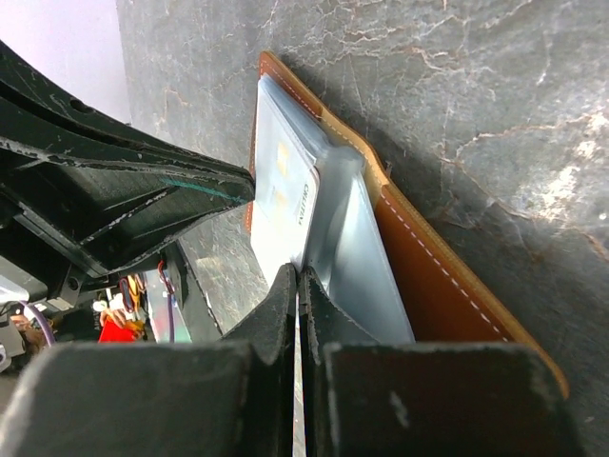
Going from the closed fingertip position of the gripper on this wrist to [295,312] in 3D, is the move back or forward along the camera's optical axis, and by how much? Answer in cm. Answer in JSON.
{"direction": "back", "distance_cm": 4.6}

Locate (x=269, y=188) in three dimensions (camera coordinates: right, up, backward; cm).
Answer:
(-1.4, 1.7, -15.9)

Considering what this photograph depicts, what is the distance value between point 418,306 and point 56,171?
0.15 m

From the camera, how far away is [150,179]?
0.16m

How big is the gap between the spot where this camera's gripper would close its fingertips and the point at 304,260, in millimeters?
18

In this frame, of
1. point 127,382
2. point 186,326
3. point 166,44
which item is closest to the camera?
point 127,382

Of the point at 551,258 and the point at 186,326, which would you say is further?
the point at 186,326

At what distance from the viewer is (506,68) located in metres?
0.08

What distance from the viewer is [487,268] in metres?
0.09

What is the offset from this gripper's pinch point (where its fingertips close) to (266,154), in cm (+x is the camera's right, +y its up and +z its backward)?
(-1.3, 4.9, -0.7)

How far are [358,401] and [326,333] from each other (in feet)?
0.17

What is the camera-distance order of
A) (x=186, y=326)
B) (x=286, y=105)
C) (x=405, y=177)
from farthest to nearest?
(x=186, y=326) > (x=286, y=105) > (x=405, y=177)

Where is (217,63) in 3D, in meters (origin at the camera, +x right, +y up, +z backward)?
(-0.052, 0.101, -0.225)

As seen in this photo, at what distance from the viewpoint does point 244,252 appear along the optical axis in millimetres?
250

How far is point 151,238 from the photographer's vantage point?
18.2cm

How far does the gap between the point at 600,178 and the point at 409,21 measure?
61mm

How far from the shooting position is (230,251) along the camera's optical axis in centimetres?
27.5

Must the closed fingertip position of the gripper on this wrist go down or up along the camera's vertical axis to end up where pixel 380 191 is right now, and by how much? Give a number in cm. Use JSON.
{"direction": "up", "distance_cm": 2.9}

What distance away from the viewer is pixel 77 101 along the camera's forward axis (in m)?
0.16

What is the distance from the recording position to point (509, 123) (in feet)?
0.27

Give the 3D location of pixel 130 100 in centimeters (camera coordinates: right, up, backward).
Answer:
(-26.6, 20.0, -57.2)

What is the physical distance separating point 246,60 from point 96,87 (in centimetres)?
57.1

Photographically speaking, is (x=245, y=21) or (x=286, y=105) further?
(x=245, y=21)

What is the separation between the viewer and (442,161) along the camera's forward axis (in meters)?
0.10

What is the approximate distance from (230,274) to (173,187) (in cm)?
13.1

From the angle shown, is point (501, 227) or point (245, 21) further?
point (245, 21)

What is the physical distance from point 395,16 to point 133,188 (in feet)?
0.41
